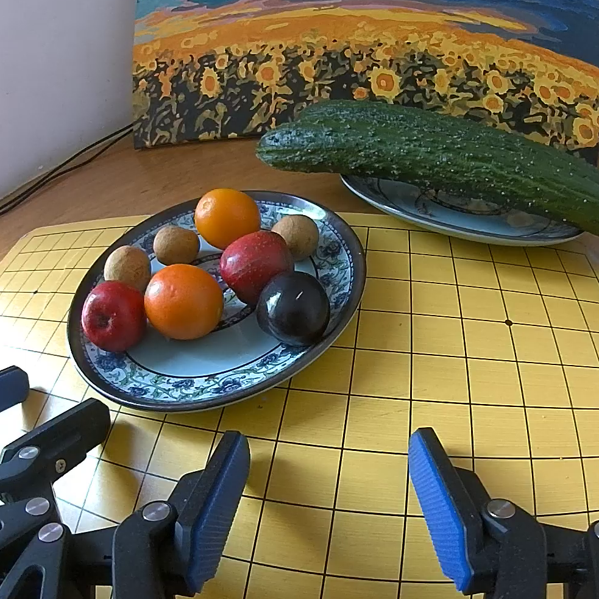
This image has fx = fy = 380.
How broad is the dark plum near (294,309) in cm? 2.8cm wide.
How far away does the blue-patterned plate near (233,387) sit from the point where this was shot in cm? The blue-patterned plate near (233,387) sits about 13.3cm away.
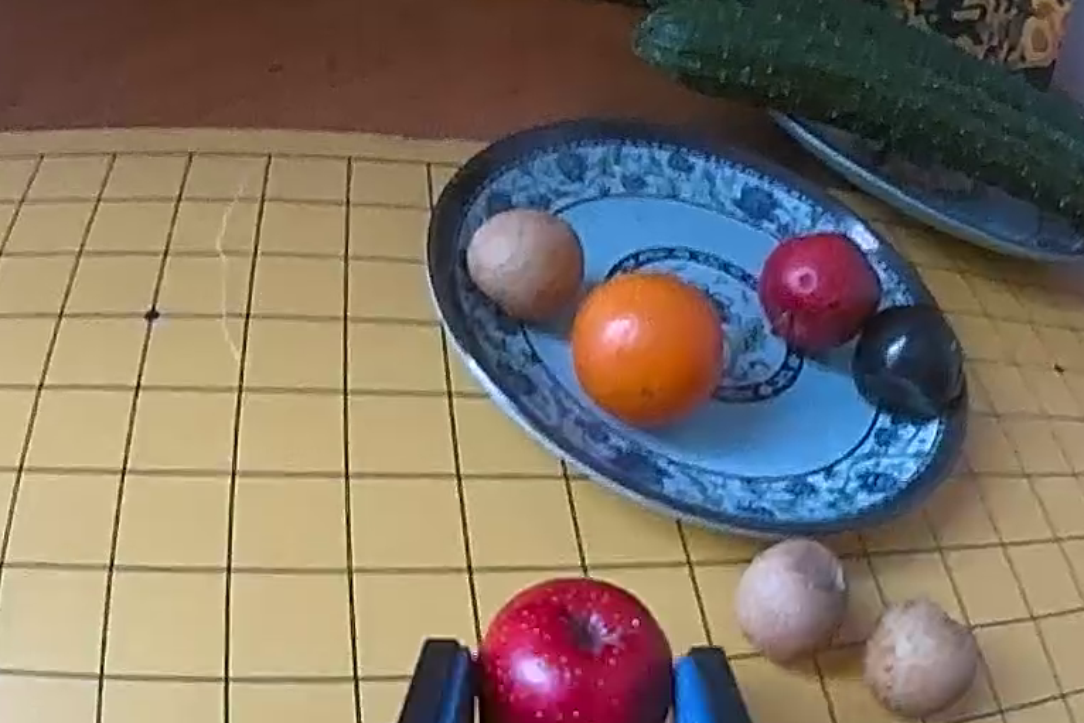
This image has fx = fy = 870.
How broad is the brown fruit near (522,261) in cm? 2.7cm wide.
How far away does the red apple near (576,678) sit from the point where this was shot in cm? The red apple near (576,678) sits about 11.3cm away.
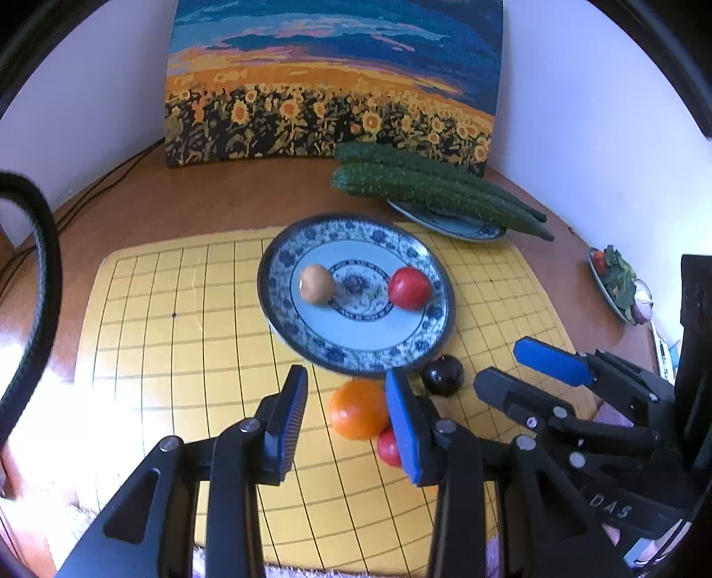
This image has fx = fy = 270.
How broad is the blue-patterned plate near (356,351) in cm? 14.7cm wide.
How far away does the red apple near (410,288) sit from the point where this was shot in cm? The red apple near (410,288) sits about 18.4cm away.
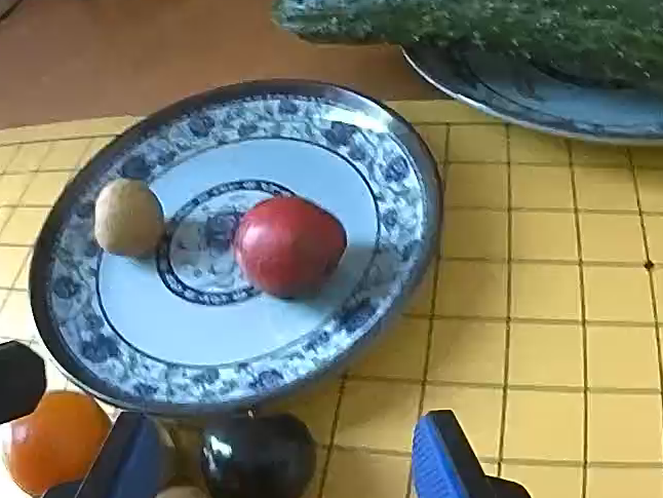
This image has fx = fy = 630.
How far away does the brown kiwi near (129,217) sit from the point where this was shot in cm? The brown kiwi near (129,217) sits about 21.6cm away.
